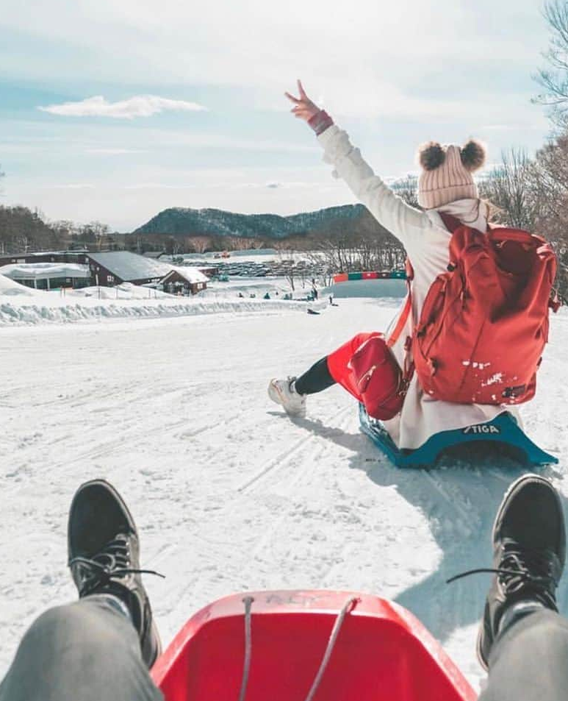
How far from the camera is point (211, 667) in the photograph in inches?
51.5

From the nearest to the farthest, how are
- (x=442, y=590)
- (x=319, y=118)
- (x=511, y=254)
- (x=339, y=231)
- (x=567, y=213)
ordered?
(x=442, y=590) < (x=511, y=254) < (x=319, y=118) < (x=567, y=213) < (x=339, y=231)

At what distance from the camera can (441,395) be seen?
8.81 feet

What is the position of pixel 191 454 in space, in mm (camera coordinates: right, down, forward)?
(-480, 539, 3151)

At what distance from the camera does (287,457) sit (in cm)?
311

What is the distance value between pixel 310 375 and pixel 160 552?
1853mm

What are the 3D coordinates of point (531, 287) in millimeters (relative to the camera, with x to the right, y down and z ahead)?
(978, -248, 2422)

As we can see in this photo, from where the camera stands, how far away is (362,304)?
22.2 meters

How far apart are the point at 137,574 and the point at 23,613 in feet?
1.53

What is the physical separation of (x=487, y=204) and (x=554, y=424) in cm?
156

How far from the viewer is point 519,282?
243 cm

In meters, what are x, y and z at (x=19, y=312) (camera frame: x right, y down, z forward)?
(-5.25, -0.73, 12.19)

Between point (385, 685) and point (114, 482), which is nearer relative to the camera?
point (385, 685)

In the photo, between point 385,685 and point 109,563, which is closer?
point 385,685

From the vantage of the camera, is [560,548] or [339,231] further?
[339,231]

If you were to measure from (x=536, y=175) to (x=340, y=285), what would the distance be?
11155 mm

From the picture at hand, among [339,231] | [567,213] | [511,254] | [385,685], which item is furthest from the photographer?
[339,231]

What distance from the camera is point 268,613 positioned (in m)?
1.34

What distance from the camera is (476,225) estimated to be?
105 inches

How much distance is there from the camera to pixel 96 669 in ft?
3.27

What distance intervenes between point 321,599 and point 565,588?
2.94ft

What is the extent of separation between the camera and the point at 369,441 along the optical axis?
3342mm

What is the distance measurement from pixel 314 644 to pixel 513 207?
122 ft
